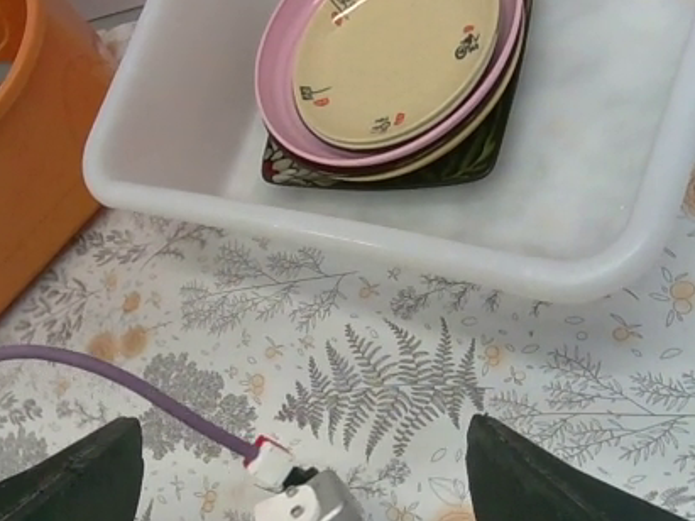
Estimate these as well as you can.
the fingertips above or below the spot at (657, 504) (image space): above
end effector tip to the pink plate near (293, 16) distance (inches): 18
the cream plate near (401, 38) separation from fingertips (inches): 15
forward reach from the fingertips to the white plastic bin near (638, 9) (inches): 15
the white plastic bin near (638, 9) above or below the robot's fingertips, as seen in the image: above
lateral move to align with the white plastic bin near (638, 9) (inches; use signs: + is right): 9
